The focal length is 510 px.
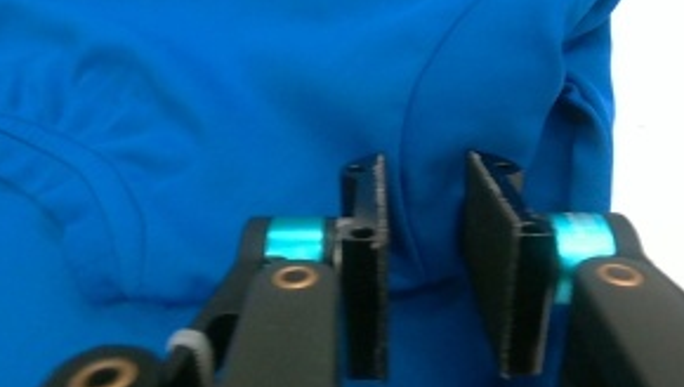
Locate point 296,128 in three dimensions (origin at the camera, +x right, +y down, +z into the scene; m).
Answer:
(-0.011, -0.017, 0.132)

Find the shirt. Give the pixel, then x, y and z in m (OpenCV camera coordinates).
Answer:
(168, 60), at (-0.055, -0.043, 0.167)

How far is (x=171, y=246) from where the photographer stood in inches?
4.89

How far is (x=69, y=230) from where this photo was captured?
0.470ft

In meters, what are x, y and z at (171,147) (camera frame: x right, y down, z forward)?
(-0.048, -0.013, 0.149)

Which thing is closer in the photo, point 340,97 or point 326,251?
point 326,251

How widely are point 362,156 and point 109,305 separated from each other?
0.070 metres

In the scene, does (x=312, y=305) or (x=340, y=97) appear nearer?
(x=312, y=305)

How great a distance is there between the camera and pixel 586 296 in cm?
6.6

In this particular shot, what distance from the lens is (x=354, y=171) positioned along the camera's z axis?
0.101 meters

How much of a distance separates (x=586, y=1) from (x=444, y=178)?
0.047 metres

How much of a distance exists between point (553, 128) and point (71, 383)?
0.310 ft

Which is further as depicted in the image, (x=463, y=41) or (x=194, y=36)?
(x=194, y=36)

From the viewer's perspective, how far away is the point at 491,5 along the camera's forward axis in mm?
111

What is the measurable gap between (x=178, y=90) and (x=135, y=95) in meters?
0.020

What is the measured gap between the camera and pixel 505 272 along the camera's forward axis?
8.0 centimetres

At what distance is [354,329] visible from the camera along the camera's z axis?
0.268 feet

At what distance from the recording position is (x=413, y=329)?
0.325ft
